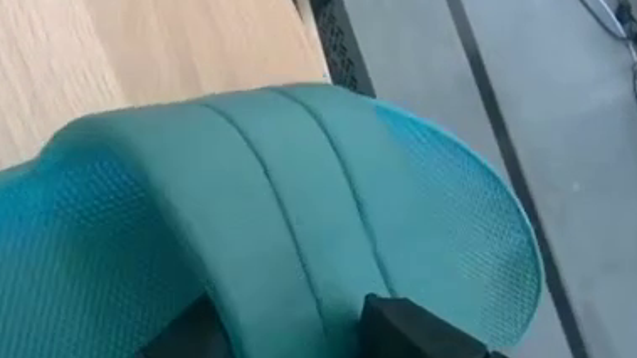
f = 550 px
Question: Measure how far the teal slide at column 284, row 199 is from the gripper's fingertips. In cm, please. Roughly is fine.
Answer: 2

